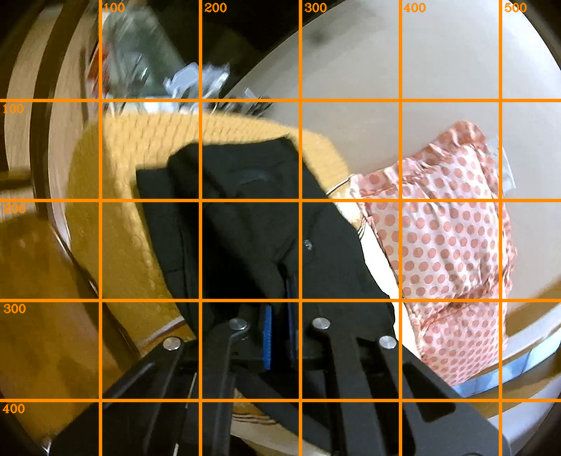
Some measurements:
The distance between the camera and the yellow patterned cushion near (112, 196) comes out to 11.4 cm.
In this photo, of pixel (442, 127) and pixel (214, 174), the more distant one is pixel (442, 127).
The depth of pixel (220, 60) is 49.4 cm.
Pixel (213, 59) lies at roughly 50.0 cm from the camera.
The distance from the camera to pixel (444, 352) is 45.8 cm.
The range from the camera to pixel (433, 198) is 43.0 cm.
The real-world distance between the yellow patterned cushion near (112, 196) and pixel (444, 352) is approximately 84.9 cm.
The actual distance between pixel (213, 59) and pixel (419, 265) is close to 85.3 cm.
